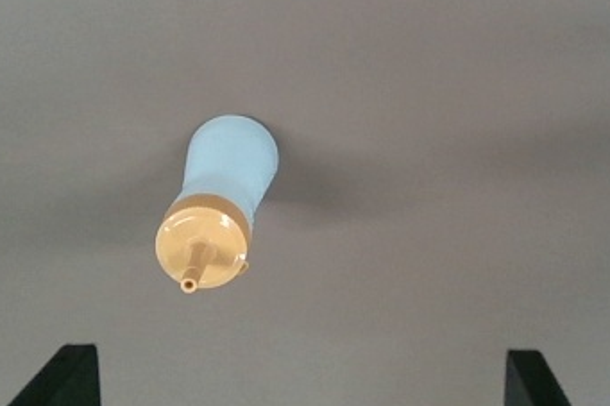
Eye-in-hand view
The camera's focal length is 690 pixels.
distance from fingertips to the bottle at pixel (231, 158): 31.9 cm
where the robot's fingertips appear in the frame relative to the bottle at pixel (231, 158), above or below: below
